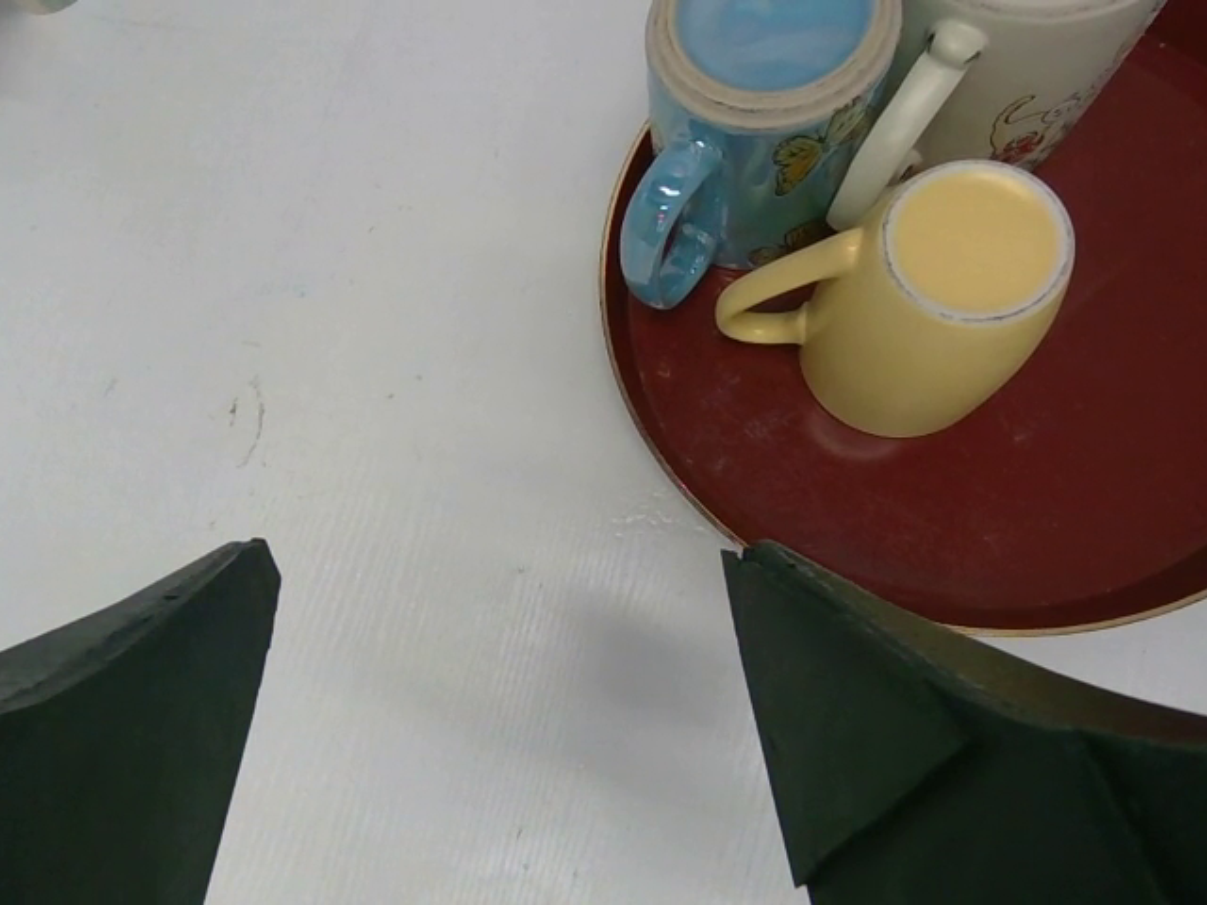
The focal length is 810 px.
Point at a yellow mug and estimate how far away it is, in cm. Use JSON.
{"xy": [942, 295], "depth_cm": 24.9}
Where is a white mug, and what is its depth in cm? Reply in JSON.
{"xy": [1025, 65], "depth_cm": 27.2}
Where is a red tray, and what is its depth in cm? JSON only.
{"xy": [1141, 508], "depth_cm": 31.5}
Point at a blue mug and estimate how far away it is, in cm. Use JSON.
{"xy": [762, 114], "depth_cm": 26.6}
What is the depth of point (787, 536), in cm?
34.2
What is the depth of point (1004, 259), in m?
0.248
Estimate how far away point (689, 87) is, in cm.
27.2
